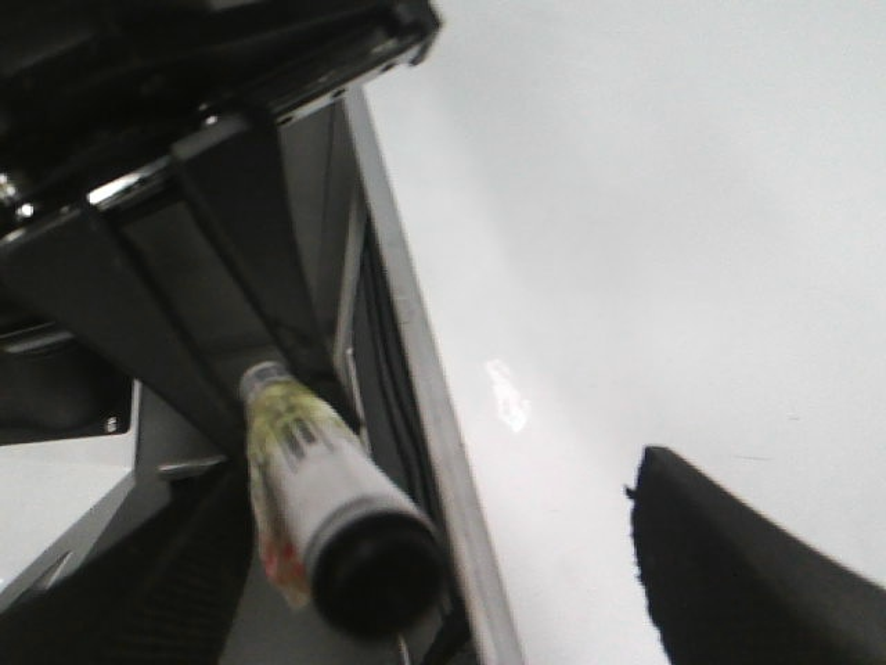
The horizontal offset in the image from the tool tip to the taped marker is 1.7 cm to the left.
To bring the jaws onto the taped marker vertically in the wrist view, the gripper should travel 1.8 cm up.
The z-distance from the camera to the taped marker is 8.8 cm.
